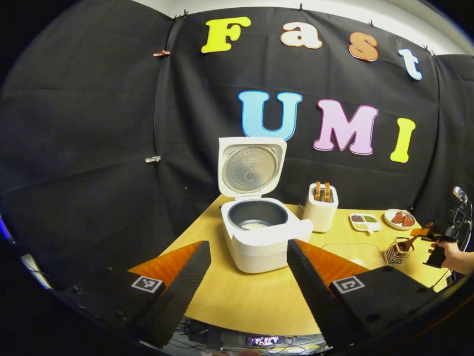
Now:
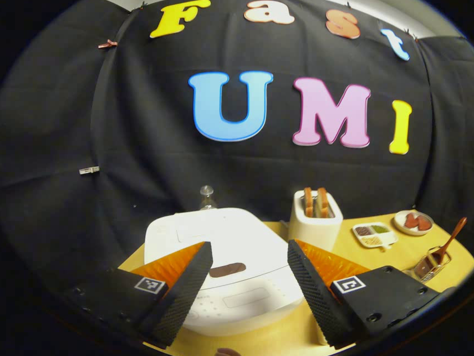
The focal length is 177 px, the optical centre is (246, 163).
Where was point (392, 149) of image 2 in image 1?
[392, 157]
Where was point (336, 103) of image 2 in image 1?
[349, 120]
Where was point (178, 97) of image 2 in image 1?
[230, 108]
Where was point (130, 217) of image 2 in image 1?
[181, 197]
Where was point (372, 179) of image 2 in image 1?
[372, 180]
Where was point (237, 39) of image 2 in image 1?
[274, 61]
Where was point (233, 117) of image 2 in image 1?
[271, 127]
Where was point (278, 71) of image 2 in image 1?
[306, 92]
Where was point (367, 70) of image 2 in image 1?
[379, 91]
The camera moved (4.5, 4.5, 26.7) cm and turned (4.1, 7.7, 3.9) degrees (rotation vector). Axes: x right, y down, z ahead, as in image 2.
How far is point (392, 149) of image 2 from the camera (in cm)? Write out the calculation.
Match in image 1: (392, 157)
Lens distortion: too large to triangulate
Estimated depth ~ 62.8 cm
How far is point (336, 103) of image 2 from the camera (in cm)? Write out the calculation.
Match in image 1: (349, 120)
Lens distortion: too large to triangulate
Estimated depth ~ 61.2 cm
